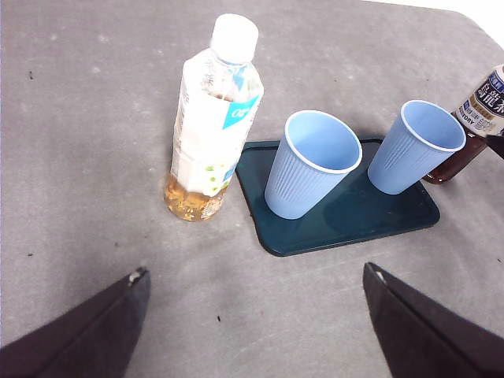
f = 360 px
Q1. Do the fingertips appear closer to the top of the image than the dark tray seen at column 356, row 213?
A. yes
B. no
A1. B

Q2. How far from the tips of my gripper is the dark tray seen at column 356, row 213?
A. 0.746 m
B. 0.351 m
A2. B

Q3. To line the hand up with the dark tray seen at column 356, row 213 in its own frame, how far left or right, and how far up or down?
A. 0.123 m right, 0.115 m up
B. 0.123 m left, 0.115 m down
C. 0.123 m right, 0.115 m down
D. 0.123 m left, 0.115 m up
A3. C

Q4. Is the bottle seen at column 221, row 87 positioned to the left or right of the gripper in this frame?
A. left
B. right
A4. A

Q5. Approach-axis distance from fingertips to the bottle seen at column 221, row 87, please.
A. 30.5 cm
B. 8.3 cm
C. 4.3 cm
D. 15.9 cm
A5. D

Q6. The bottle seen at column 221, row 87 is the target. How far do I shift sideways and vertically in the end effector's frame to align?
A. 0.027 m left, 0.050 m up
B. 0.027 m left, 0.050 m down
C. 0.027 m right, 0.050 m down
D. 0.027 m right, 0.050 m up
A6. A

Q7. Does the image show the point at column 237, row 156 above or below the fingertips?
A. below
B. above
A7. B

